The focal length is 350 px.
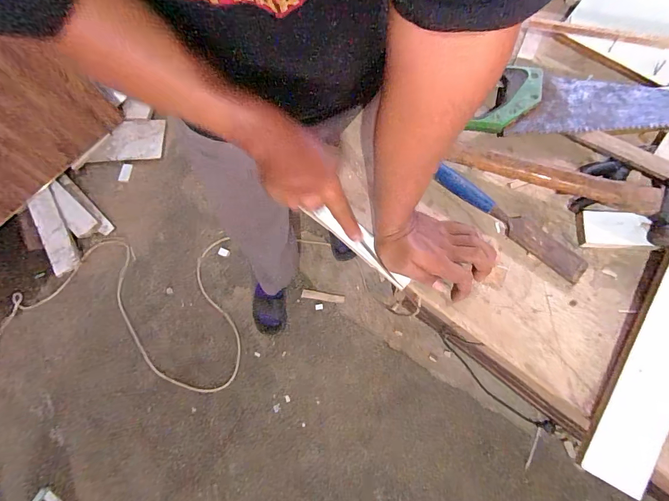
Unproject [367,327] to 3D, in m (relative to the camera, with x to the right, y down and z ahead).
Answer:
(0.112, 0.268, 1.181)

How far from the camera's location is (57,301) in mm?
1221

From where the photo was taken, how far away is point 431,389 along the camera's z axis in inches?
43.74

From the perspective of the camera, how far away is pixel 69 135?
134.7 centimetres

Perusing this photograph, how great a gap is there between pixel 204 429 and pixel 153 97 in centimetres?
107.9

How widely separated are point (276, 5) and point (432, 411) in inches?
44.63

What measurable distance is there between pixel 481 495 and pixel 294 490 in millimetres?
546

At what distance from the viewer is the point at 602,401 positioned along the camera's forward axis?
402mm

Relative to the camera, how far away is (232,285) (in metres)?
1.243

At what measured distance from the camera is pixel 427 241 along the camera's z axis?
0.462 meters

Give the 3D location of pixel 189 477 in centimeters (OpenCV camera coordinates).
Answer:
(-45.0, 70.6, 106.0)

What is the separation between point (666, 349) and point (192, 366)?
1211 mm

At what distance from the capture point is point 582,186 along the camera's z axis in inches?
18.41

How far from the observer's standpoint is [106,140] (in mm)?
1418

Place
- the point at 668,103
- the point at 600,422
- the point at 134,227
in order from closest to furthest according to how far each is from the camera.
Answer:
1. the point at 600,422
2. the point at 668,103
3. the point at 134,227

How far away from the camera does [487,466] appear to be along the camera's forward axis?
1.003m

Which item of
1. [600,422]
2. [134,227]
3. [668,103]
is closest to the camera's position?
[600,422]

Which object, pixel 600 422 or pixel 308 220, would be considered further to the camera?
pixel 308 220

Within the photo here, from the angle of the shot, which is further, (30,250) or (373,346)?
(30,250)

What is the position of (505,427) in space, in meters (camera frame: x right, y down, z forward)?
(0.520, 0.542, 1.029)

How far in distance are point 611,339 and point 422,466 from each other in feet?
2.660

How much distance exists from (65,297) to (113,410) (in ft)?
1.373
